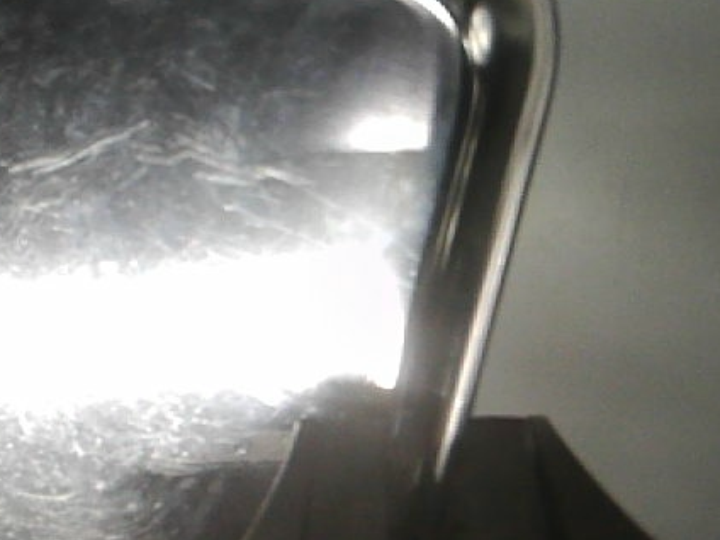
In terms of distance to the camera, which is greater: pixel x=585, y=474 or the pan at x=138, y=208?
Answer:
Probably the pan at x=138, y=208.
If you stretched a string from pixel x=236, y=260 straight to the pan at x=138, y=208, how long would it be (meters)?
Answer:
They're about 0.020 meters apart.
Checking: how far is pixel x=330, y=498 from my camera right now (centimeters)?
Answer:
9.7 centimeters or so.
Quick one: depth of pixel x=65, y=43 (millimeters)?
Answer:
Approximately 151 millimeters.
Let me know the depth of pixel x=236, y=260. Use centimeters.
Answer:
Roughly 15.4 centimeters.
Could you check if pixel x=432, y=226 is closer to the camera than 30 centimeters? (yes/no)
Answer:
Yes
